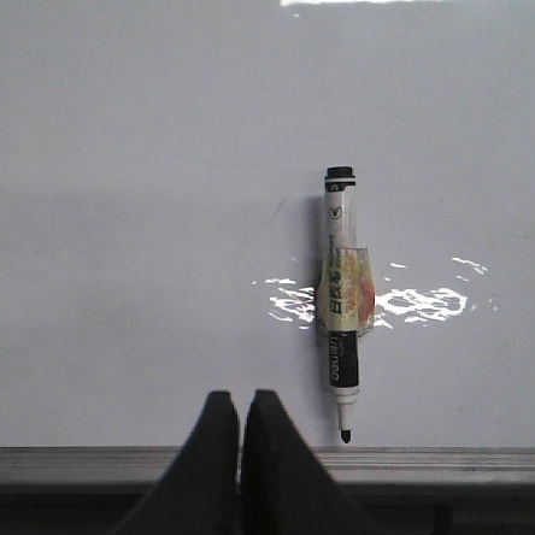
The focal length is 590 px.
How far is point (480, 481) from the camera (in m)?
0.312
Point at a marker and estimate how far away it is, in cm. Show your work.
Position in the image: (341, 268)
Opposite edges: (340, 430), (347, 166)
Apparent size = sqrt((347 - 340)**2 + (430 - 166)**2) = 264 px
Real size ~ 13.1 cm
Depth = focal length * real size / apparent size = 590 * 13.1 / 264 = 29.3 cm
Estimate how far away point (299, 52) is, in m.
0.313
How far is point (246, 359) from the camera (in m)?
0.314
